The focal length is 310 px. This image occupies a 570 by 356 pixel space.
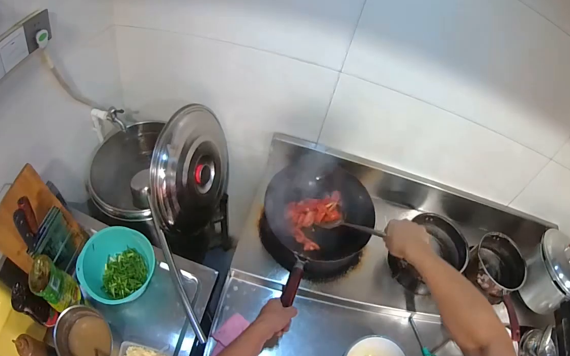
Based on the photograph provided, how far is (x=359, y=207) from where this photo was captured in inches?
34.58

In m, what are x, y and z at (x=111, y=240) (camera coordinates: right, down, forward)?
(-0.513, 0.173, 0.796)

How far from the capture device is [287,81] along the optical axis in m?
0.909

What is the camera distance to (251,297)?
871 mm

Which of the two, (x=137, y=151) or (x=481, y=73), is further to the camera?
(x=137, y=151)

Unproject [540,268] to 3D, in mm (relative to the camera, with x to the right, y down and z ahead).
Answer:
(963, 349, 861)

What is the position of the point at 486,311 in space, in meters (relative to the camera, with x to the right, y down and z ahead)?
(0.299, 0.206, 0.370)

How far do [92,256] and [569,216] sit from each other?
176.4 centimetres

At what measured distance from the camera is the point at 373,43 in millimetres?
733

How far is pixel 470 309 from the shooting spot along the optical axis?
1.263 ft

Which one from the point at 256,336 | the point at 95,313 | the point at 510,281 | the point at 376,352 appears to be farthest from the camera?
the point at 510,281

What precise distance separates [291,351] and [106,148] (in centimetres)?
88.0

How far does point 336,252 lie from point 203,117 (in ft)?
1.885

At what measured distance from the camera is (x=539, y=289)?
850 millimetres

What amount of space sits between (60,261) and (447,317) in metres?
0.878

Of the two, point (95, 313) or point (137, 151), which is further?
point (137, 151)

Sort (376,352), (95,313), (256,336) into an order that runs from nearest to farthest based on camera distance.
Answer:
(256,336) < (95,313) < (376,352)

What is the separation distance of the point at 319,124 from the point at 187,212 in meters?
0.488

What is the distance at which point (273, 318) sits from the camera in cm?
59.7

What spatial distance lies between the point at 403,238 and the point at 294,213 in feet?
1.442

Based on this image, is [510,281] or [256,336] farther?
[510,281]

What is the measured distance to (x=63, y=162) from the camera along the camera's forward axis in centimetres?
86.5

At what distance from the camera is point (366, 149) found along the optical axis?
0.978 m
